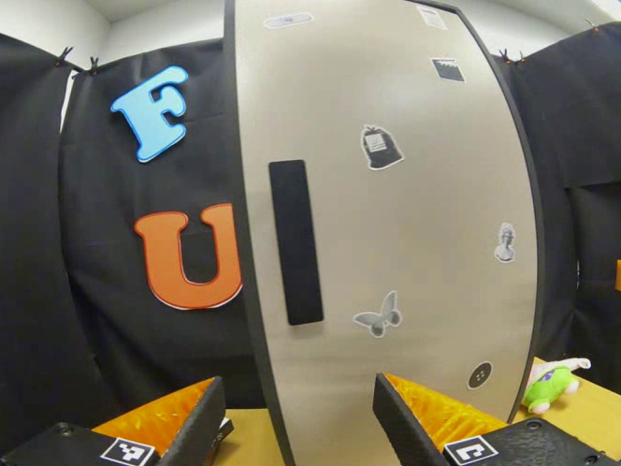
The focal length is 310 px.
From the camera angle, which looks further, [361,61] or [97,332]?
[97,332]

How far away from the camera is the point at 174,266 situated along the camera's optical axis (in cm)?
70.3

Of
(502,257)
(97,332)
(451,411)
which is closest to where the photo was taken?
(451,411)

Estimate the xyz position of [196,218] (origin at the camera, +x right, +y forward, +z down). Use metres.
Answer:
(-0.288, 0.720, -0.044)

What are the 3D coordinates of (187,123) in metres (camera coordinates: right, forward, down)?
(-0.338, 0.732, -0.351)

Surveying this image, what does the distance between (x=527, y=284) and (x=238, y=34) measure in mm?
499

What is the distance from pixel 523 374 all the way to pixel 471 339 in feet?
0.537

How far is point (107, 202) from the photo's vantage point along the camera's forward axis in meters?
0.686

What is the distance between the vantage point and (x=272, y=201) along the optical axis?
0.877 feet

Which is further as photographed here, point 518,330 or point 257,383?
point 257,383

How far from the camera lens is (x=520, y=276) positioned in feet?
1.016

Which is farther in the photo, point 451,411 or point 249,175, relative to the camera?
point 249,175

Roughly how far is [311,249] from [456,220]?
0.161 meters

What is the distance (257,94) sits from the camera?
267 millimetres

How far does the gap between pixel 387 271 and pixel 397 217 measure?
0.201ft

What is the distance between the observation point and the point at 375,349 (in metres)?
0.282

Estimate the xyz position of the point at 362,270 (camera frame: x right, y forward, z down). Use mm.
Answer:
(50, 279, 41)

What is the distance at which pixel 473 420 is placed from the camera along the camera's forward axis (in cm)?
8.4

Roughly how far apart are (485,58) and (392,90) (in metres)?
0.193

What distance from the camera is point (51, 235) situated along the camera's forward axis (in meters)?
0.584

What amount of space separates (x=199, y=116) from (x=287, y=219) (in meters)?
0.654

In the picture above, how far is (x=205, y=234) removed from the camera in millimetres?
718

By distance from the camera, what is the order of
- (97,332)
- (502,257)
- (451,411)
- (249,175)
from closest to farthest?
(451,411) < (249,175) < (502,257) < (97,332)
